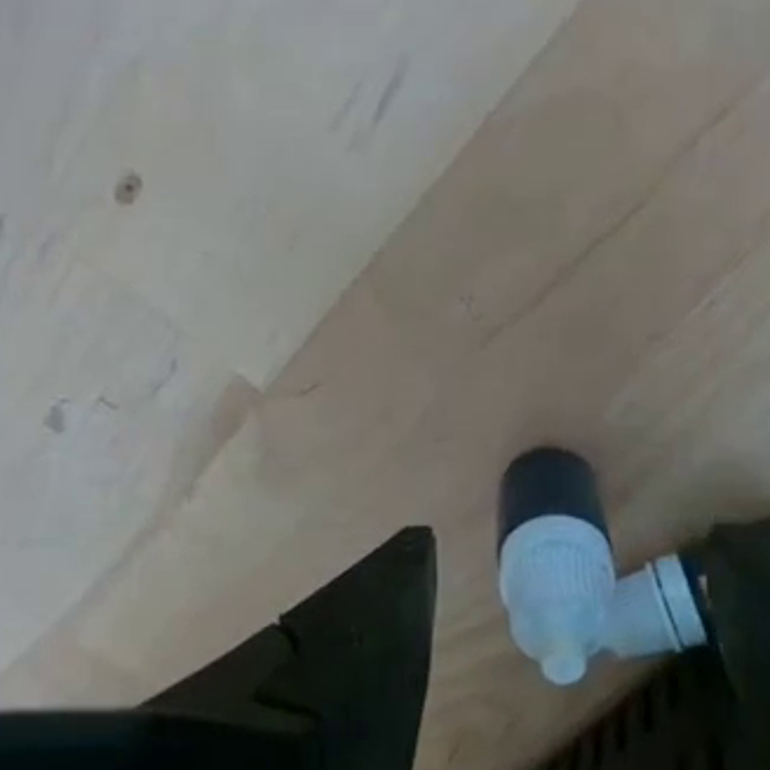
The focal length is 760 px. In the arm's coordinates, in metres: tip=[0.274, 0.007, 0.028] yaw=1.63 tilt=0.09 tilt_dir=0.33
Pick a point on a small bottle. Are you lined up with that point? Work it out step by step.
Small bottle: pixel (552, 552)
Where the gripper would land: (567, 550)
Error right in the picture ≈ -0.002 m
Error up in the picture ≈ -0.001 m
Picture right, in the arm's axes = (cos(yaw), sin(yaw)) = (cos(1.63), sin(1.63)) = (-0.059, 0.998)
Picture up, in the arm's axes = (-sin(yaw), cos(yaw)) = (-0.998, -0.059)
Move = error right × picture right + error up × picture up = -0.002 × (-0.059, 0.998) + (-0.001) × (-0.998, -0.059) = (0.001, -0.002) m
Goal = tip + move = (0.274, 0.007) + (0.001, -0.002) = (0.275, 0.005) m
Distance to move = √(0.001² + (-0.002)²) = 0.002 m
Lined up (within 0.02 m)? 0.002 < 0.02, so yes
